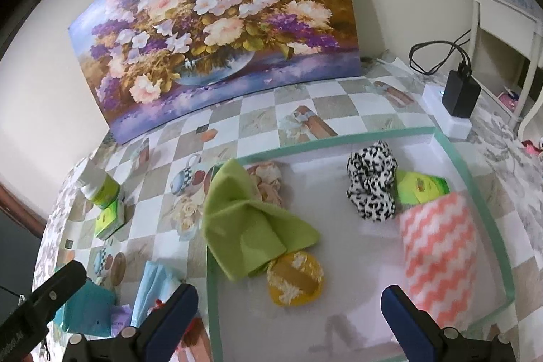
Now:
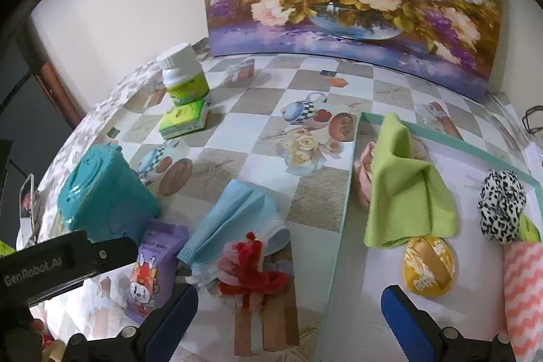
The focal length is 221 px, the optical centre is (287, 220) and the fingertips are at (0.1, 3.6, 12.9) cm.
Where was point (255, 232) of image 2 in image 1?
[161, 298]
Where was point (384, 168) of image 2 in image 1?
[207, 228]
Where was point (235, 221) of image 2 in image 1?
[153, 293]
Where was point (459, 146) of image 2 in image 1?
[319, 145]
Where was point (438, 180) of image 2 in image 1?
[269, 206]
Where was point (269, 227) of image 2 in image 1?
[170, 291]
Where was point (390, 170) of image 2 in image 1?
[213, 226]
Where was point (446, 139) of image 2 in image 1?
[301, 147]
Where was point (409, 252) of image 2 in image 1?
[270, 274]
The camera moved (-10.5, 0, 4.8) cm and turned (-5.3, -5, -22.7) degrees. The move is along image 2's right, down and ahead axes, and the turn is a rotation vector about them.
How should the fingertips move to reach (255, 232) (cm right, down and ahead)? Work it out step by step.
Same point in image 1: (161, 298)
Lens distortion: too large to triangulate
Depth ≈ 16.7 cm
Right of the camera = (x − centre x) × depth ÷ focal length = (255 − 287) × 16.7 ÷ 221 = -2.4 cm
Down from the camera = (y − centre y) × depth ÷ focal length = (232 − 220) × 16.7 ÷ 221 = 0.9 cm
From the fingertips = (right, down, depth) − fingertips = (-2.4, 0.9, 16.7) − (0.1, 3.6, 12.9) = (-2.5, -2.7, 3.8) cm
Is that point where the fingertips would close? no
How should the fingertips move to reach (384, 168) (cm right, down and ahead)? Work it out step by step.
Same point in image 1: (207, 228)
Lens distortion: too large to triangulate
Depth ≈ 12.8 cm
Right of the camera ≈ 6.1 cm
Down from the camera ≈ -3.3 cm
From the fingertips = (right, down, depth) − fingertips = (6.1, -3.3, 12.8) − (0.1, 3.6, 12.9) = (6.0, -6.9, -0.1) cm
Is that point where the fingertips would close? no
